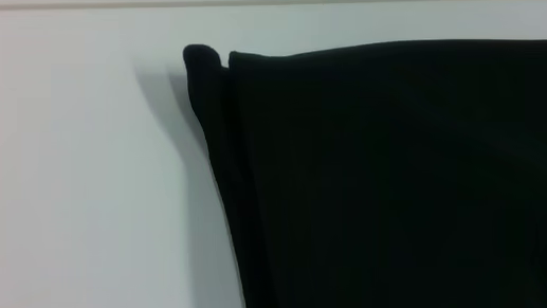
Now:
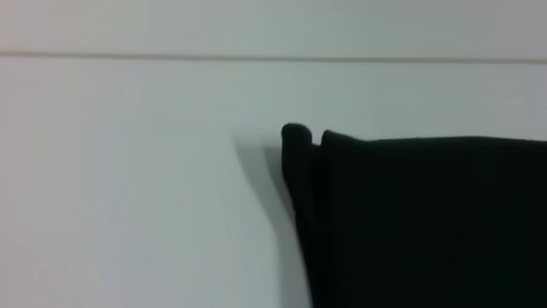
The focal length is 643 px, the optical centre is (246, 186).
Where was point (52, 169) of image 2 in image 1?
out of view
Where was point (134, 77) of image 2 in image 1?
[44, 17]
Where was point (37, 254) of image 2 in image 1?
out of view
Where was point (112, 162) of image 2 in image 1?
[12, 116]
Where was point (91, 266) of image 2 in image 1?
out of view
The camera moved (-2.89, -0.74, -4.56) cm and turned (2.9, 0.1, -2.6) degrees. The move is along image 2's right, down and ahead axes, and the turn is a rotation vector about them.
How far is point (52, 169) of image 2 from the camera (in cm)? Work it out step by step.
In image 1: out of view, so can't triangulate
Depth by eye ≈ 29.0 cm
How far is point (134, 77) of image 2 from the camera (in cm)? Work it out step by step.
In image 1: (44, 17)
Lens distortion: small
Without the rotation = (44, 17) rotated by (-2.9, -0.1, 2.6) degrees = (52, 42)
Disparity in x = 52 - 134 = -82 px
Pixels from centre = 52 - 246 = -194 px
Depth = (focal length × move right - pixels from centre × move ahead) / disparity = (643 × (-2.89) - (-194) × (-4.56)) / (-82) = (-1858.27 - 884.64) / (-82) = -2742.91 / (-82) = 33.5 cm
